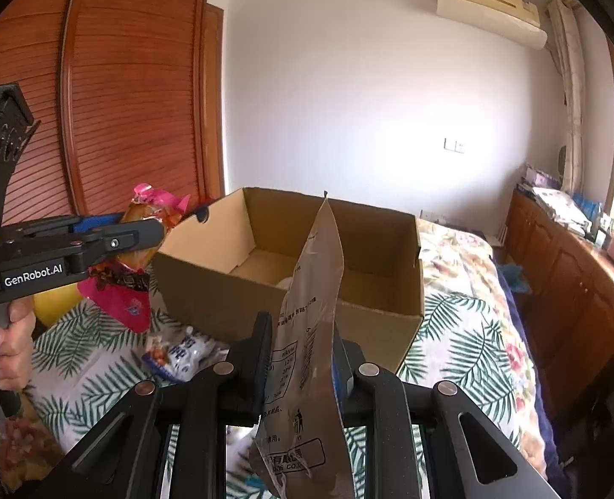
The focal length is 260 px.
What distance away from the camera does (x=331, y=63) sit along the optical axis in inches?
62.20

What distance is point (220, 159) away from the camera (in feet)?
7.04

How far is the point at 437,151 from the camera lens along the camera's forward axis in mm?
1670

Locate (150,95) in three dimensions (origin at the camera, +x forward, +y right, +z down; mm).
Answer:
(784, -623, -628)

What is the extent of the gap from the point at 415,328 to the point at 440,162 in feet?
6.23

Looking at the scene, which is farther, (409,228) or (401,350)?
(409,228)

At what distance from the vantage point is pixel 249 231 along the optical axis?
48.0cm

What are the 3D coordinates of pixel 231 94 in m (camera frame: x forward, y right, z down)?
(1.914, -0.637, -1.347)

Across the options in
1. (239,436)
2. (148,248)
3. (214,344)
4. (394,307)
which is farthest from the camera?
(394,307)

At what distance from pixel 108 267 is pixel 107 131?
34.08 inches

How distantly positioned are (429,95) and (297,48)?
1.05 meters

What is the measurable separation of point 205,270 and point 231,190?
7.550ft

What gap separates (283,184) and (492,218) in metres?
1.80

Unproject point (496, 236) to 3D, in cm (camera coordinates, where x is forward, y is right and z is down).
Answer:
(176.9, 159.1, -10.8)

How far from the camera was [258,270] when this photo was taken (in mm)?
445

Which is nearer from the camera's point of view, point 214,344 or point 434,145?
point 214,344

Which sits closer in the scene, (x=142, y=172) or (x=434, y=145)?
(x=142, y=172)

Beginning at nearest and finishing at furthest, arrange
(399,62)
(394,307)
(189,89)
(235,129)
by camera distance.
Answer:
1. (394,307)
2. (189,89)
3. (399,62)
4. (235,129)

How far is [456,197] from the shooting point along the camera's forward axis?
177.5 centimetres

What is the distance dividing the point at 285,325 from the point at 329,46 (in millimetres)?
2102

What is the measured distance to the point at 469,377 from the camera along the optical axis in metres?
0.26

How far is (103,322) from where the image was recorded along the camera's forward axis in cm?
29.6

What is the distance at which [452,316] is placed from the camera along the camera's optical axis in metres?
0.36
